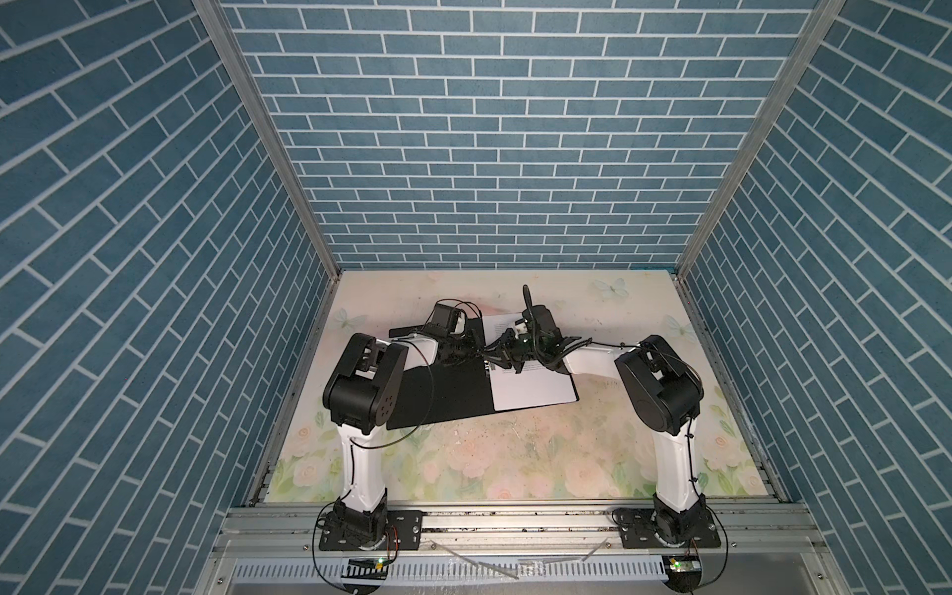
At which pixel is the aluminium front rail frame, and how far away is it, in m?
(274, 548), 0.737 m
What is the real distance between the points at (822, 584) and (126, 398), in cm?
126.9
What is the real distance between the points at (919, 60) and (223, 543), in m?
1.51
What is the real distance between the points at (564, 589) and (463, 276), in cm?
86.8
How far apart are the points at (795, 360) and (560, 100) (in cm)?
78.9
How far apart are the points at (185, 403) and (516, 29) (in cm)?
96.7
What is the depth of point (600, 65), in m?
0.81
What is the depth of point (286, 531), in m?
0.76
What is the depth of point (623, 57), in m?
0.79
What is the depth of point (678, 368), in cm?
57.5
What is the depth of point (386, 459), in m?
0.85
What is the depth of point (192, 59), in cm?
68.7
